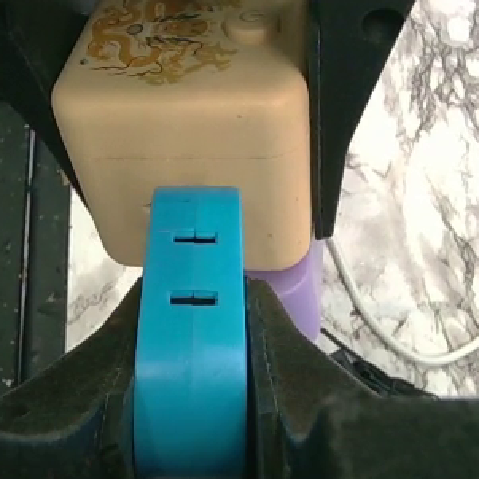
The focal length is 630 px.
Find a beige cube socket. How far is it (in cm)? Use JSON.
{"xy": [180, 91], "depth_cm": 13.0}
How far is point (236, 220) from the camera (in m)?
0.110
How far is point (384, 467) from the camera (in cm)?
3.2
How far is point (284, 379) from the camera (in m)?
0.083
